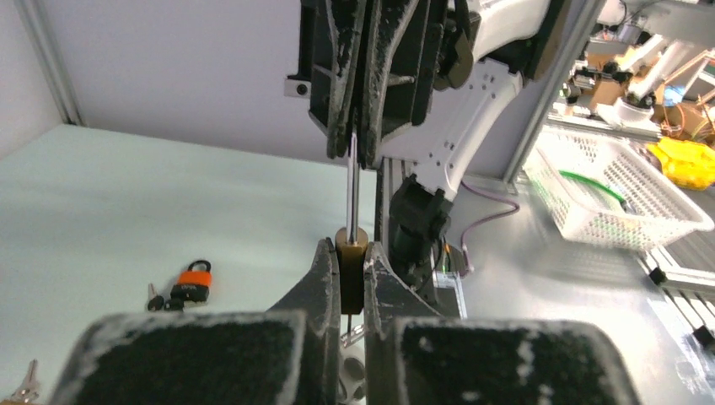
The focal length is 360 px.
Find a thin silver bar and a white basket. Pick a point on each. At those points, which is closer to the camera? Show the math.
Thin silver bar: pixel (353, 168), depth: about 12.0 cm
White basket: pixel (597, 156), depth: about 91.8 cm
Comparison: 12.0 < 91.8
Closer to the camera: thin silver bar
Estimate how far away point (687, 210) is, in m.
0.69
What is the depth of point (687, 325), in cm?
58.9
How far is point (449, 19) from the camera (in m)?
0.28
